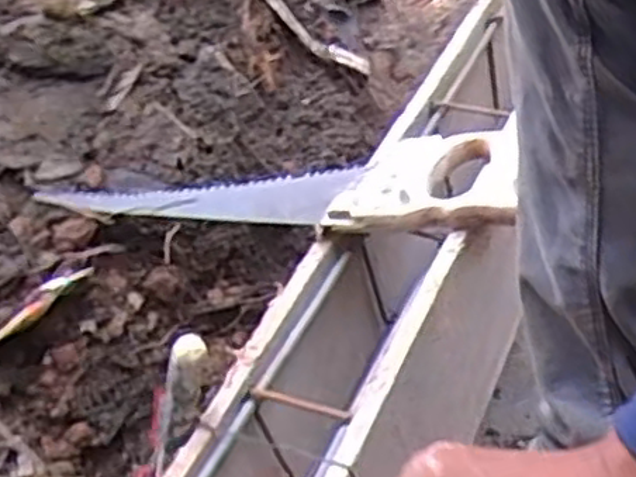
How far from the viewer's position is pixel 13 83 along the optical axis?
0.844 metres

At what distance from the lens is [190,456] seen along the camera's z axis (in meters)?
0.547

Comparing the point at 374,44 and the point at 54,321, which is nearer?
the point at 54,321

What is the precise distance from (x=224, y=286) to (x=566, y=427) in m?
0.330

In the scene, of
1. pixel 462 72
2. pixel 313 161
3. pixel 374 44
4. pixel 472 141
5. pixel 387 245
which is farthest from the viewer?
pixel 374 44

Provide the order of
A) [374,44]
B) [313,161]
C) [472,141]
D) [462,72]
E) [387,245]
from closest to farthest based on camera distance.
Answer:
[472,141] → [387,245] → [462,72] → [313,161] → [374,44]

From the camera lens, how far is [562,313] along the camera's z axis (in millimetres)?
557

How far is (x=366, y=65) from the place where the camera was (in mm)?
1076

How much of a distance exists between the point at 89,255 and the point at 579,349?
39.4 centimetres

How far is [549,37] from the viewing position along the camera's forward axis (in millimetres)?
452

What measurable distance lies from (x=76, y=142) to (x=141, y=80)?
8.7 centimetres

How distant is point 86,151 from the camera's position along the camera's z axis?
0.798 m

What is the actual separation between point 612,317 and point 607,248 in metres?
0.050

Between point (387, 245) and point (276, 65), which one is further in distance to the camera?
point (276, 65)

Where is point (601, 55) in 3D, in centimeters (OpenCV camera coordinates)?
(14.3, -9.2, 44.1)

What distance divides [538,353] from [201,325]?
30.8 centimetres

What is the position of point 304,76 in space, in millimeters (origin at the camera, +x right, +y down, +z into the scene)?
(-15, -184, 1003)

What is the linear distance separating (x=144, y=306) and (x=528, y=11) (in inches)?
16.49

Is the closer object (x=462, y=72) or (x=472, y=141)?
(x=472, y=141)

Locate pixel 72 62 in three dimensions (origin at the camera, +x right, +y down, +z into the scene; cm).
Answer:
(-23.4, -16.8, 84.7)

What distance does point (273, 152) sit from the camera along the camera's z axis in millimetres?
907

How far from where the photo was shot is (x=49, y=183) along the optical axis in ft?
2.532

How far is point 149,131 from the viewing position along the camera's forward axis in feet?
2.642
